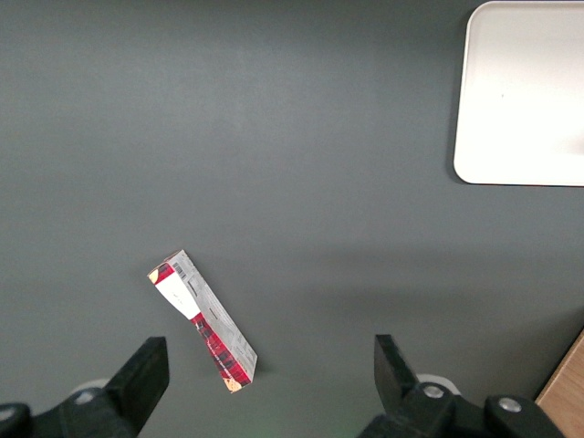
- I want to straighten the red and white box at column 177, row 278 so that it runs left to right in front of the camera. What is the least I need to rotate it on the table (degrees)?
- 58 deg
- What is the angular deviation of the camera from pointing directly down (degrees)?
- 10 deg
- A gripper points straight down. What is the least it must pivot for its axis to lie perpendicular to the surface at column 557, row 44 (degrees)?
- 1 deg
